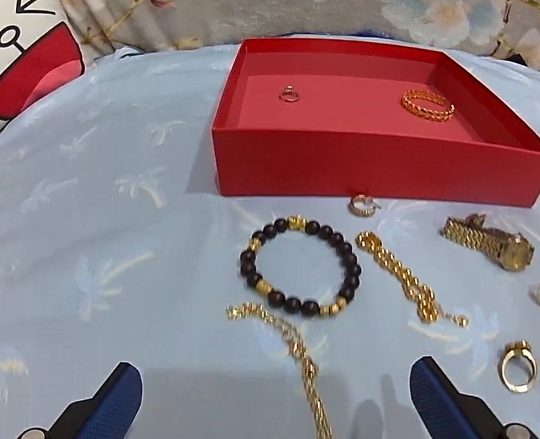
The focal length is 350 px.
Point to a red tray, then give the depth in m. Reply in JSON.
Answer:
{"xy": [376, 164], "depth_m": 0.209}

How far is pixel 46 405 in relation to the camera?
0.118 m

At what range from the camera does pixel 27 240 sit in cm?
20.1

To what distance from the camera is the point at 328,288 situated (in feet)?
0.559

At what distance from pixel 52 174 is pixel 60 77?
9.82 inches

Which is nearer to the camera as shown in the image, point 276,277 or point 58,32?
point 276,277

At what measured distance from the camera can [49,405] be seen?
0.119m

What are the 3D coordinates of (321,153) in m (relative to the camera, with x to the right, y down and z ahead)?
(0.030, -0.039, 0.205)

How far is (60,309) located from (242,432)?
0.115 metres

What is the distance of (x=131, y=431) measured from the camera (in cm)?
11.4

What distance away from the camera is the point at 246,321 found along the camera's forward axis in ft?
0.512

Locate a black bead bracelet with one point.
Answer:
(299,265)

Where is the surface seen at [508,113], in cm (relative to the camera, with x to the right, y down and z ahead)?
(20.5, -9.9, 24.8)

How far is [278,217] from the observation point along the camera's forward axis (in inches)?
8.34

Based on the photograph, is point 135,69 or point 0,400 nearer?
point 0,400

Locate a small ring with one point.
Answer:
[288, 94]

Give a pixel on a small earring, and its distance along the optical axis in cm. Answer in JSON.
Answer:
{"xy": [363, 206], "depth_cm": 21.8}

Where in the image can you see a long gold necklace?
[313, 394]

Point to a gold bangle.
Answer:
(426, 105)

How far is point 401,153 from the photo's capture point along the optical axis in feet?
0.663

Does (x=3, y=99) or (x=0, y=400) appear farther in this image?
(x=3, y=99)

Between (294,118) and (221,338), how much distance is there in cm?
22.3

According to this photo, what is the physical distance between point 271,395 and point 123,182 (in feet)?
0.624
